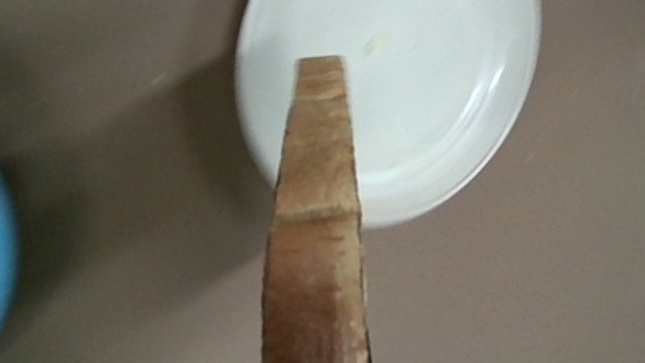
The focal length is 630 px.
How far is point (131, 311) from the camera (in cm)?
33.5
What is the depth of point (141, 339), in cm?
34.2
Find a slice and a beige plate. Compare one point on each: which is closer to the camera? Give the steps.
Slice: pixel (314, 264), depth ≈ 11.5 cm
Beige plate: pixel (392, 35), depth ≈ 36.1 cm
Depths: 11.5 < 36.1
Closer to the camera: slice
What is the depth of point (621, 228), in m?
0.563
